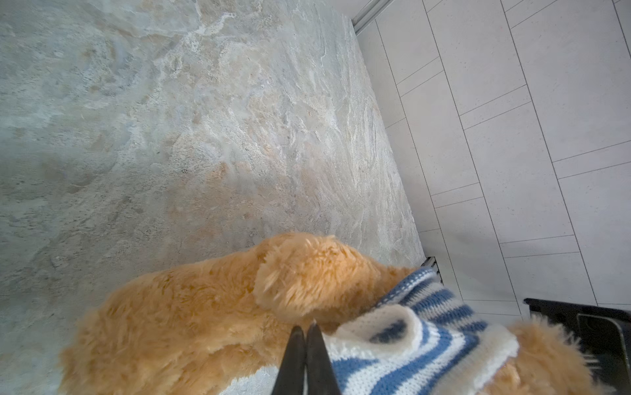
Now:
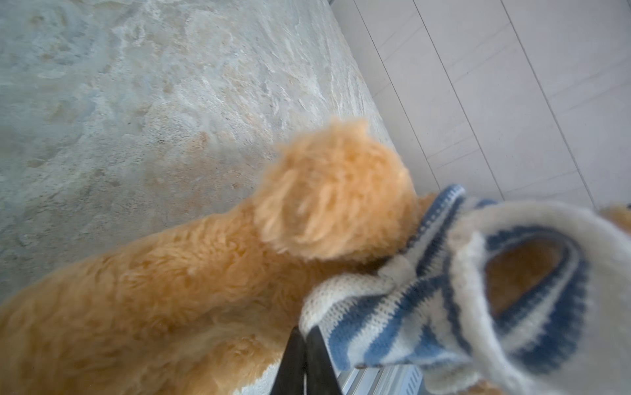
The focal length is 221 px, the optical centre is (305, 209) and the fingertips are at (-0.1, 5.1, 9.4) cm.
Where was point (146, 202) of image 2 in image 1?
[164, 229]
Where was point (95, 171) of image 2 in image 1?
[124, 198]
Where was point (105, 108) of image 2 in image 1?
[138, 137]
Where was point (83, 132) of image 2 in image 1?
[117, 161]
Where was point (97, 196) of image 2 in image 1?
[122, 222]
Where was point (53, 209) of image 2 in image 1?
[84, 233]
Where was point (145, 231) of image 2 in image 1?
[160, 257]
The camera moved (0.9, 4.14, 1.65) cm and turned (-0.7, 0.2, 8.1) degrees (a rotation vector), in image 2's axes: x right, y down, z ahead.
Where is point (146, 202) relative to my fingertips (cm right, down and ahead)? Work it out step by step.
Match in image 1: (164, 229)
Lens distortion: small
Corrected for the turn = (164, 229) rotated by (0.7, -0.2, -8.1) degrees = (167, 246)
Disparity in y = 246 - 202 = 44 px
Pixels from centre = 246 - 209 = 37 px
Depth = (focal length * move down - pixels from centre * move ahead) / disparity = (221 * 4.14 - 37 * 1.65) / 44 = (914.94 - 61.05) / 44 = 853.89 / 44 = 19.4 cm
Right of the camera = (x - centre x) * depth / focal length = (146 - 305) * 19.4 / 221 = -14.0 cm
Down from the camera = (y - centre y) * depth / focal length = (202 - 209) * 19.4 / 221 = -0.6 cm
From the fingertips = (right, down, depth) - fingertips = (-14.0, -0.6, 19.4) - (-0.1, 5.1, 9.4) = (-13.9, -5.7, 10.0) cm
Between the fingers? no
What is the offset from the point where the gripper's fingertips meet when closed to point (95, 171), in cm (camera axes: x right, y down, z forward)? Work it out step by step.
Match in image 1: (124, 198)
Lens distortion: small
Corrected for the turn = (124, 198) rotated by (0.7, -0.2, -8.1) degrees = (123, 221)
Disparity in y = 221 - 171 = 50 px
Pixels from centre = 221 - 209 = 12 px
Depth = (focal length * move down - pixels from centre * move ahead) / disparity = (221 * 4.14 - 12 * 1.65) / 50 = (914.94 - 19.8) / 50 = 895.14 / 50 = 17.9 cm
Right of the camera = (x - centre x) * depth / focal length = (95 - 305) * 17.9 / 221 = -17.0 cm
Down from the camera = (y - centre y) * depth / focal length = (171 - 209) * 17.9 / 221 = -3.1 cm
From the fingertips = (right, down, depth) - fingertips = (-17.0, -3.1, 17.9) - (-0.1, 5.1, 9.4) = (-16.9, -8.2, 8.5) cm
Between the fingers? no
